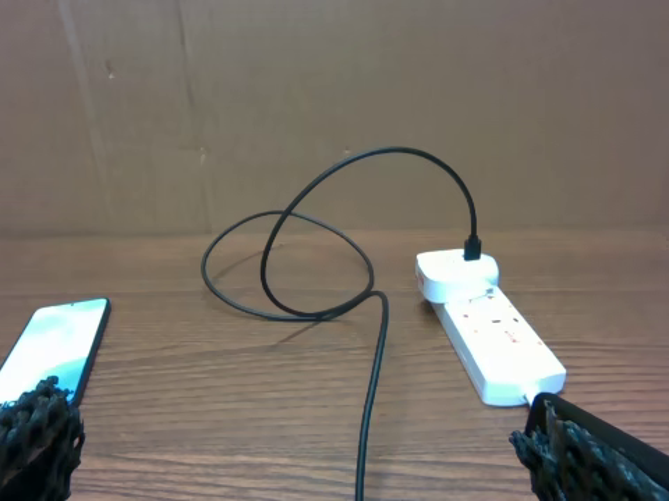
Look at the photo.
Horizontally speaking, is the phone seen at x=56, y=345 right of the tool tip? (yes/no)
No.
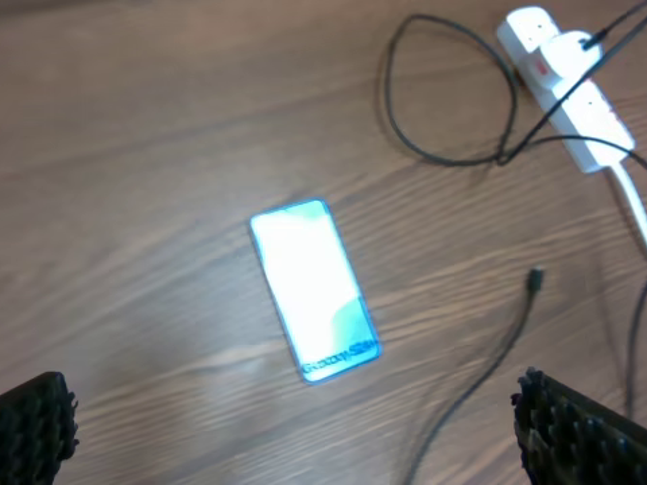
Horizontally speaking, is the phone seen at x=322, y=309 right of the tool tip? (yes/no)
Yes.
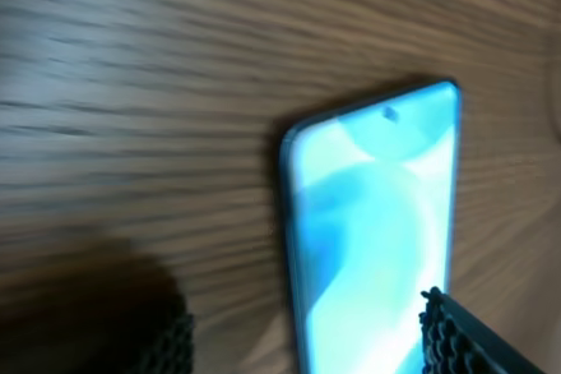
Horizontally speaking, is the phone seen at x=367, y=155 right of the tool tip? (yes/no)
Yes.
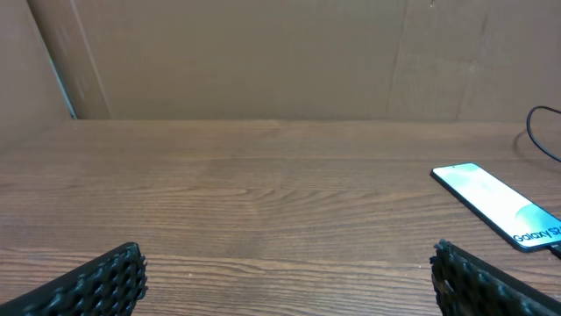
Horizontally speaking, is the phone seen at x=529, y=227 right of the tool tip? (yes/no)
Yes.
